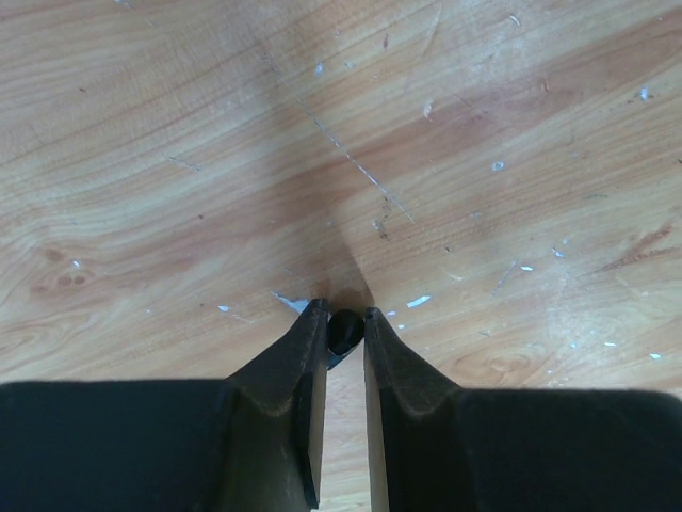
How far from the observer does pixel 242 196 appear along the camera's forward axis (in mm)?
126

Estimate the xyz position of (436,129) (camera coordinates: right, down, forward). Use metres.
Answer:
(0.024, -0.035, 0.113)

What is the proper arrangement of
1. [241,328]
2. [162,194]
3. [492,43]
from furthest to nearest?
1. [241,328]
2. [162,194]
3. [492,43]

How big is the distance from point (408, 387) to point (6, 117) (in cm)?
12.7

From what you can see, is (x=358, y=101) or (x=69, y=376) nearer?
(x=358, y=101)

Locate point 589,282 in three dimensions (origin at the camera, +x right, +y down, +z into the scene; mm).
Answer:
(84, 8, 142)

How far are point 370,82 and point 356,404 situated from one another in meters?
0.134

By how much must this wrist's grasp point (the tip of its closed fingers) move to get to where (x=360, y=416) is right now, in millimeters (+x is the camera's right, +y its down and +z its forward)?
(7, 52, 39)

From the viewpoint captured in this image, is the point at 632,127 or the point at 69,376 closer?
the point at 632,127

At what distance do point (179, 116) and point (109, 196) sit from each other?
0.036m

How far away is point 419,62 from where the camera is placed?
0.340 ft

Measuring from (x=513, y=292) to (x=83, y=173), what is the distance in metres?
0.143

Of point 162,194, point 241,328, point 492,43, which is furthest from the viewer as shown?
point 241,328

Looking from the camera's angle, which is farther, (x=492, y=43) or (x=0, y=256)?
(x=0, y=256)

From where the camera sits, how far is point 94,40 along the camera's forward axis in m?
0.101

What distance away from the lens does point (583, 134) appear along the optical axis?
0.113 m

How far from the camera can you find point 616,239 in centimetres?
13.2

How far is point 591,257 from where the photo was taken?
0.449 ft

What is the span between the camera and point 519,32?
3.91 inches

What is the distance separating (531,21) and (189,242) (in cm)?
11.5

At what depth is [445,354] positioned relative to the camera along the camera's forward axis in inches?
6.46

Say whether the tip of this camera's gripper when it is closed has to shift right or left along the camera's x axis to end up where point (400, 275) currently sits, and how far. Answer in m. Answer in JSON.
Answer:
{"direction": "right", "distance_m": 0.019}

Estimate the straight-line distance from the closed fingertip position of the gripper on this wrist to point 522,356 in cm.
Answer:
7.5

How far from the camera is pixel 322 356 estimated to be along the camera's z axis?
0.108m

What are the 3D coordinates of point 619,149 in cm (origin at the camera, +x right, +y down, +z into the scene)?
(7.6, -3.1, 11.6)

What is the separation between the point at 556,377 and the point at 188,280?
151 mm

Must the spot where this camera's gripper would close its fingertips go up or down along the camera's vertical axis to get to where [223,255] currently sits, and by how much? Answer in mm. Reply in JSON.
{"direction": "up", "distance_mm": 20}
